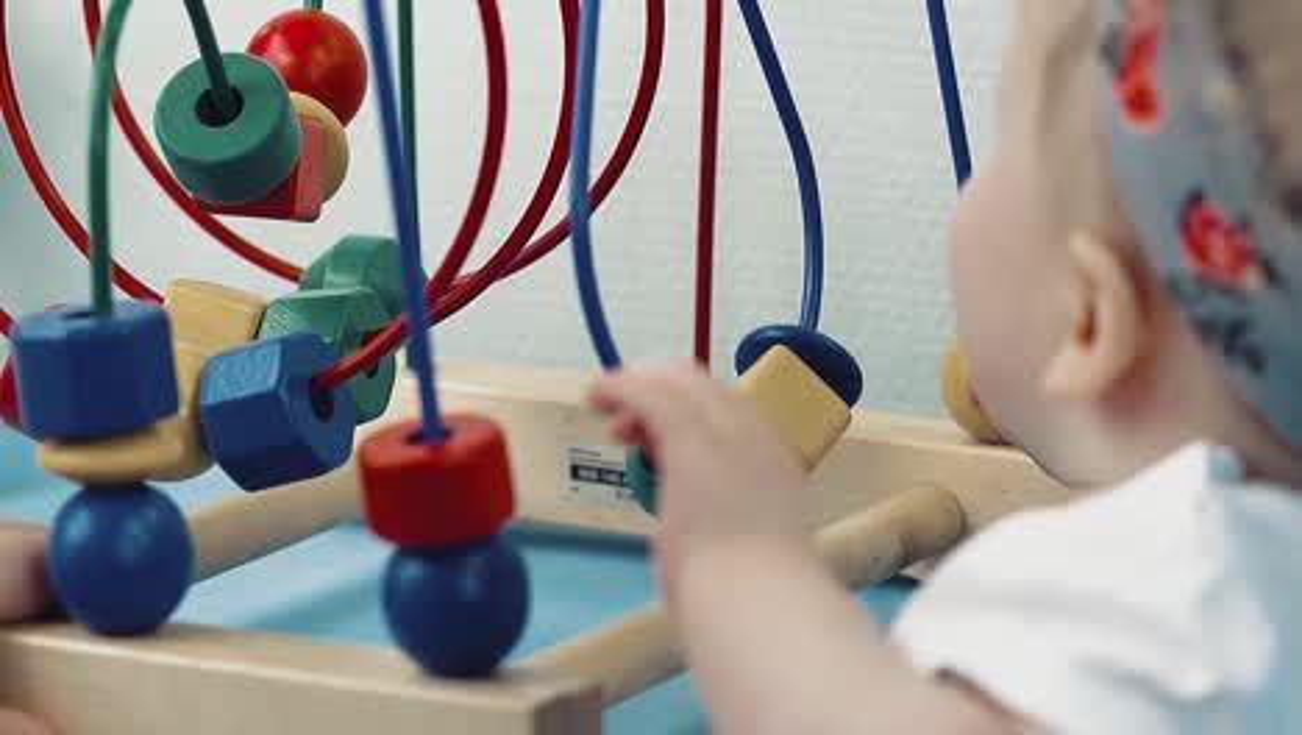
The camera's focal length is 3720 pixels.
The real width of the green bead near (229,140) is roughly 3 cm.
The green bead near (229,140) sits 77 cm from the camera.
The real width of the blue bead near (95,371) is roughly 3 cm.
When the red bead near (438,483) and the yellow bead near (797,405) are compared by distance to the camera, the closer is the red bead.
